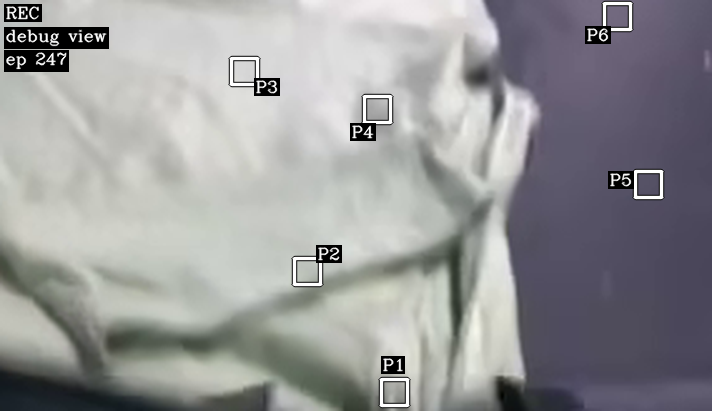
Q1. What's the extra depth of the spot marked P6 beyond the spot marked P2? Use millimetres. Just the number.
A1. 221

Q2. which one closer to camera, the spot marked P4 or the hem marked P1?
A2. hem marked P1

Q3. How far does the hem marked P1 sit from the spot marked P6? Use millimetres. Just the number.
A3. 362

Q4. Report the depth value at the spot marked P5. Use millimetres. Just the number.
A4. 407

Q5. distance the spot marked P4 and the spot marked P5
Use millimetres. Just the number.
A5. 139

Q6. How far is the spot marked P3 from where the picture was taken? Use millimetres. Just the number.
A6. 446

